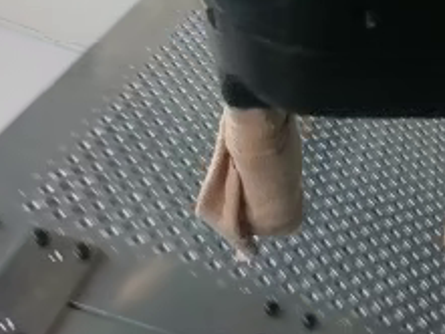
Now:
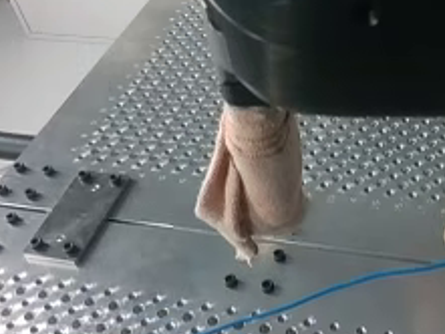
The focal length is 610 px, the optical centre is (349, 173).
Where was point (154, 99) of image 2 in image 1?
[129, 147]
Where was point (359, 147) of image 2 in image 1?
[371, 264]
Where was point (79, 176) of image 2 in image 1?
[34, 235]
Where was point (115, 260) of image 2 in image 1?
out of view
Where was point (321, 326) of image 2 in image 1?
out of view
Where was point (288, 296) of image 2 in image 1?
out of view
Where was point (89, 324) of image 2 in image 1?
out of view
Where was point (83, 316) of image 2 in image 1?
out of view
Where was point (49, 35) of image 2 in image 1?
out of view
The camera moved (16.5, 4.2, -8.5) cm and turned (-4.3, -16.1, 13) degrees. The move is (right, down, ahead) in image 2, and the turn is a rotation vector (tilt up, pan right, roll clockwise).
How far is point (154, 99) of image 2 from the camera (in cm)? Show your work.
Same point in image 1: (129, 147)
Lens distortion: small
Without the rotation = (129, 147) rotated by (4.3, 16.1, -13) degrees = (302, 133)
Shift in x = 302 - 154 = 148 px
Pixels from centre = 302 - 349 = -47 px
Depth = (focal length * move right - pixels from centre * move ahead) / shift = (610 * 16.5 - (-47) * (-8.5)) / 148 = (10065 - 399.5) / 148 = 9665.5 / 148 = 65.3 cm
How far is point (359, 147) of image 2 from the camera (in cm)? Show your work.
Same point in image 1: (371, 264)
Lens distortion: small
Without the rotation = (371, 264) rotated by (4.3, 16.1, -13) degrees = (563, 194)
Shift in x = 563 - 359 = 204 px
Pixels from centre = 563 - 349 = 214 px
Depth = (focal length * move right - pixels from centre * move ahead) / shift = (610 * 16.5 - 214 * (-8.5)) / 204 = (10065 - (-1819)) / 204 = 11884 / 204 = 58.3 cm
